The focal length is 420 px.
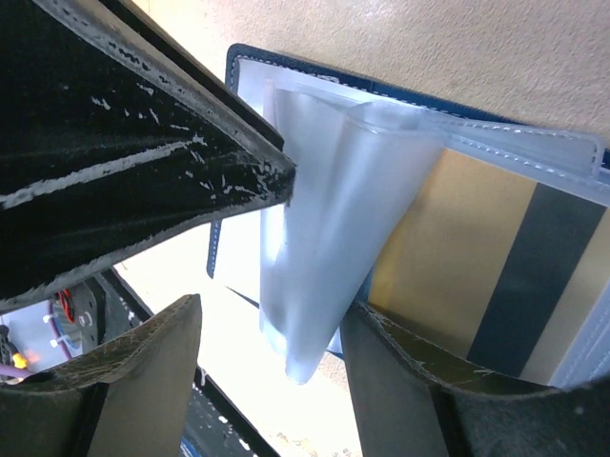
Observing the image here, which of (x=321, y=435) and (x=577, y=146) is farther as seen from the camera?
(x=321, y=435)

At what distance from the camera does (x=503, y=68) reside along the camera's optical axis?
10.7 centimetres

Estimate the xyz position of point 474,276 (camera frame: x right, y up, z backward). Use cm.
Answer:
(5.0, -1.4, -12.6)

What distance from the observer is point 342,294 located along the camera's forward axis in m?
0.14

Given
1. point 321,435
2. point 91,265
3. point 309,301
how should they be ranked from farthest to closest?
1. point 321,435
2. point 309,301
3. point 91,265

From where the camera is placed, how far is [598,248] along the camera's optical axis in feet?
0.34

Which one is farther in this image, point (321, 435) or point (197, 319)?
point (321, 435)

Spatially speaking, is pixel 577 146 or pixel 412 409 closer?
pixel 412 409

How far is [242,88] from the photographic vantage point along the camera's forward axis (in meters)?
0.17

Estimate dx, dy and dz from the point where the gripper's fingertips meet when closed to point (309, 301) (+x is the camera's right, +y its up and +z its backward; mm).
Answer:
(15, 3, 4)

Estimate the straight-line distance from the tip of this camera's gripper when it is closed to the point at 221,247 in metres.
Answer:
0.07

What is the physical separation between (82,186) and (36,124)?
1.6 cm

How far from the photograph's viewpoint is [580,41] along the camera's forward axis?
0.10 m

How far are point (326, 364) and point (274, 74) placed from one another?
12.1cm

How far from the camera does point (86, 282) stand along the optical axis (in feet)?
1.09

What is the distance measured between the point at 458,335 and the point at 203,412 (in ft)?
0.64

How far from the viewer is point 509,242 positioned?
0.12 metres

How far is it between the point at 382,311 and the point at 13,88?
0.13 meters

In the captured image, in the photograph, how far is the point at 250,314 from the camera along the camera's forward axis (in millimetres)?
207

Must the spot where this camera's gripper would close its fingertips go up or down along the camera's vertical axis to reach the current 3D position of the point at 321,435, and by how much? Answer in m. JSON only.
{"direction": "down", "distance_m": 0.070}

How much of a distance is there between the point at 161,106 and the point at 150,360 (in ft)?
0.17

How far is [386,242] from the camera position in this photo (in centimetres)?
14.3

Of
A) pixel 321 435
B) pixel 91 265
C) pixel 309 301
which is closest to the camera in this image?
pixel 91 265

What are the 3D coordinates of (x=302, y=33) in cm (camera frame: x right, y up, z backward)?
(-0.1, 6.7, -14.4)

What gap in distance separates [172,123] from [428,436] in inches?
2.95

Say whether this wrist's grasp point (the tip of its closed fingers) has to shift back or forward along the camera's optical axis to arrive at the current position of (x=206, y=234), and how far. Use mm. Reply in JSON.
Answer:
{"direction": "forward", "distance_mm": 69}

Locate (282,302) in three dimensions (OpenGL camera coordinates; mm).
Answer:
(-9, -27, -153)
